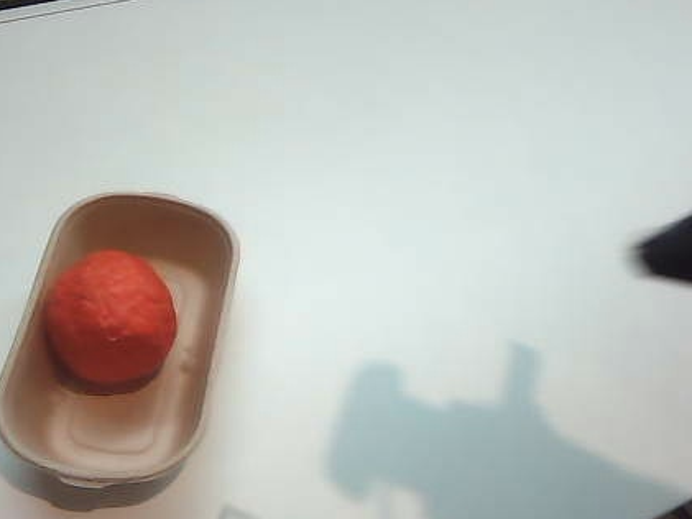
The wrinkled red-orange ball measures 71 millimetres across.
